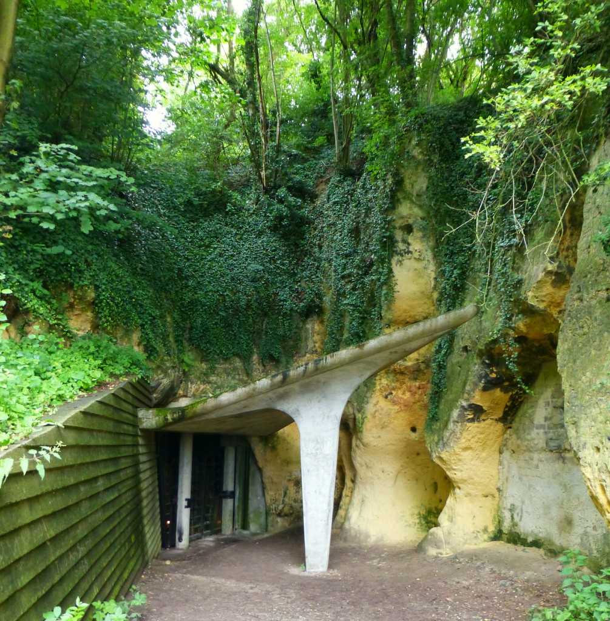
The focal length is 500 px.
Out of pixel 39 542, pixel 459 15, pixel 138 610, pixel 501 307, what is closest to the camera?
pixel 39 542

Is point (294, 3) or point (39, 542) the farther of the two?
point (294, 3)

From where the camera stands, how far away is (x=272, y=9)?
49.4ft

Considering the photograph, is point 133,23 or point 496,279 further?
point 133,23

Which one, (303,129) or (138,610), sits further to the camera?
(303,129)

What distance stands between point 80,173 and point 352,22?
768 centimetres

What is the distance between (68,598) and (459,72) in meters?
12.2

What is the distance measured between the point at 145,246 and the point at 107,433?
5656 mm

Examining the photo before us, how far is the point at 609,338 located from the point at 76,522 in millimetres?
4425

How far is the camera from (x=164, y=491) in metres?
9.84

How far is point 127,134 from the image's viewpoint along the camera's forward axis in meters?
8.66

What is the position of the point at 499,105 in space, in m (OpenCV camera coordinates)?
(1.79, -1.90, 4.60)

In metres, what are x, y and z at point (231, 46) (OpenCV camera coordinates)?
(-2.04, -7.35, 13.85)

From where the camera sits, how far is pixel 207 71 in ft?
41.3

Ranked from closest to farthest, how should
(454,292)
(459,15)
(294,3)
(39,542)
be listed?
(39,542), (454,292), (459,15), (294,3)

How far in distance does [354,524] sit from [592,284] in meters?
6.33

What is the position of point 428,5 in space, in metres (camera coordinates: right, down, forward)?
(2.45, -6.03, 9.86)

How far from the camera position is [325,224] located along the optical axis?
456 inches

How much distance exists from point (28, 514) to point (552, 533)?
6.03 metres

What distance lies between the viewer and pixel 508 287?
6.11 meters

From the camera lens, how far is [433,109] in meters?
8.73

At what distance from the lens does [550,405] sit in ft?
21.9

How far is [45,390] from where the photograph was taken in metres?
4.20
